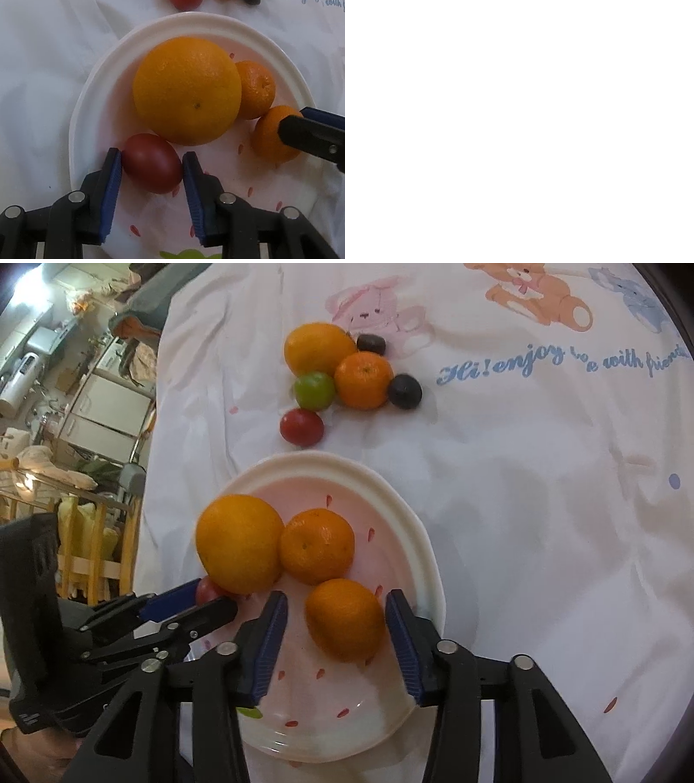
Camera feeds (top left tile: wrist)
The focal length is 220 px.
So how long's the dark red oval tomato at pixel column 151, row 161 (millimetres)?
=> 39 mm
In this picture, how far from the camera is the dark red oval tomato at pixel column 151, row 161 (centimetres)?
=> 10.6 cm
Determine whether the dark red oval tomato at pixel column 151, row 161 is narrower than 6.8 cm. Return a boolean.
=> true
